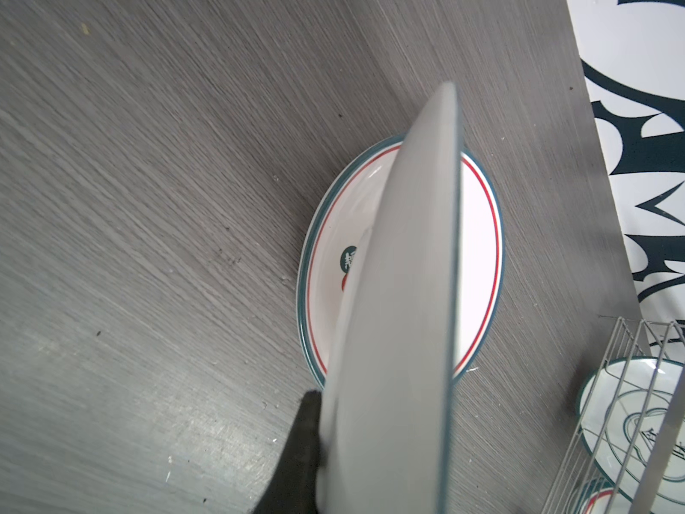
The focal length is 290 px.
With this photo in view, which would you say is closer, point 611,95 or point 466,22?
point 466,22

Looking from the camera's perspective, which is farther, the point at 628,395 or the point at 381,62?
the point at 628,395

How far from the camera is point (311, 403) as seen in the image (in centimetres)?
9.1

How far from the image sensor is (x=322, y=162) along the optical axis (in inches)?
7.95

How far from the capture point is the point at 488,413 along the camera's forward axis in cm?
35.7

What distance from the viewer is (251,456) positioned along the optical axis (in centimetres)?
21.4

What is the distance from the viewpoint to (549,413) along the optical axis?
435 millimetres

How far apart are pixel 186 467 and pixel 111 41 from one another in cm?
23.8

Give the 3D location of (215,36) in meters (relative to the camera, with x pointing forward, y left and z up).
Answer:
(0.158, 0.073, 0.118)

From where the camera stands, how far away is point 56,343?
149 mm

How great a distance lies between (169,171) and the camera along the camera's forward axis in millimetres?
160

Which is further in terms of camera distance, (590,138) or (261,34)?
(590,138)

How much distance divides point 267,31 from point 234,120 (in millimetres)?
55

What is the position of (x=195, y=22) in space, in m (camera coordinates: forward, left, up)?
(0.153, 0.082, 0.122)

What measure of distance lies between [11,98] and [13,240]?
0.201 feet

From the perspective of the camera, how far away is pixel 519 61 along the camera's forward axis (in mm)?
283

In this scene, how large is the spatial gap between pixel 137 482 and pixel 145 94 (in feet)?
0.71
